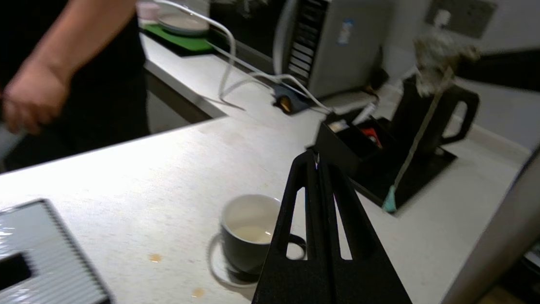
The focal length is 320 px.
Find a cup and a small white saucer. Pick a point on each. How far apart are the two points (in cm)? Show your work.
Cup: pixel (250, 214), depth ≈ 43.4 cm
Small white saucer: pixel (220, 268), depth ≈ 43.5 cm
Difference in the image plane ≈ 8.6 cm
Depth difference = 43.5 - 43.4 = 0.1 cm
Distance = √(difference in the image plane² + depth difference²) = √(8.6² + 0.1²) = 8.6 cm
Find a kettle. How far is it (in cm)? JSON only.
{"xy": [414, 105], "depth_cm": 70.7}
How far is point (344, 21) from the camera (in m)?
0.812
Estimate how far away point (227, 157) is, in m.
0.641
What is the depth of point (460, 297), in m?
1.184
